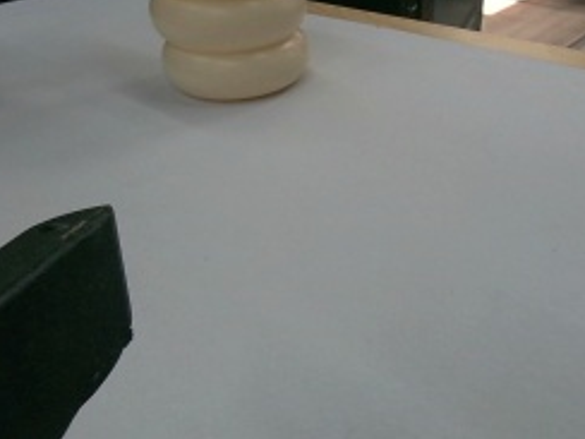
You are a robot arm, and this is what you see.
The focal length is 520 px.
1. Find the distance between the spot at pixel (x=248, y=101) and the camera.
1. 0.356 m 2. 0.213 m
1.
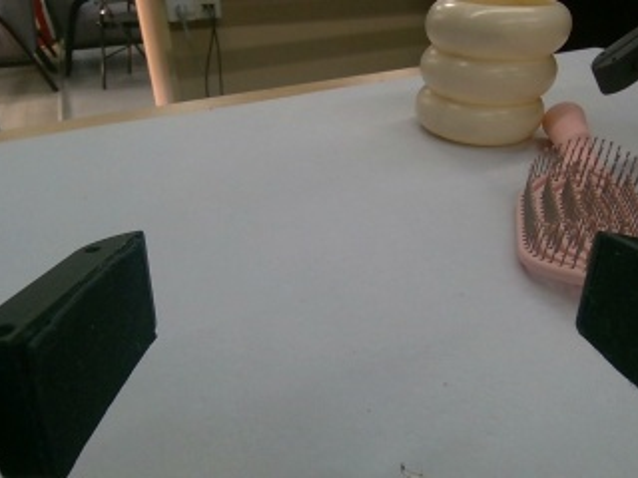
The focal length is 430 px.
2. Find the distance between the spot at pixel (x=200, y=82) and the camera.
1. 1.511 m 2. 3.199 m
1.
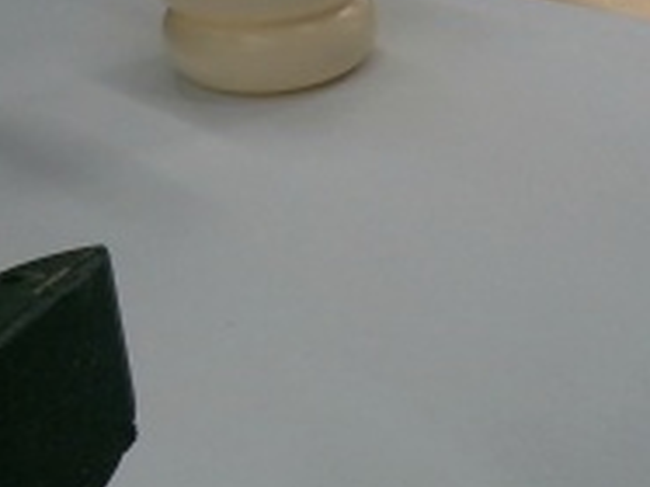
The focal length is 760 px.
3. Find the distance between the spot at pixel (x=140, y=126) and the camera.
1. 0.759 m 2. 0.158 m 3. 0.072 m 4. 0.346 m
4.
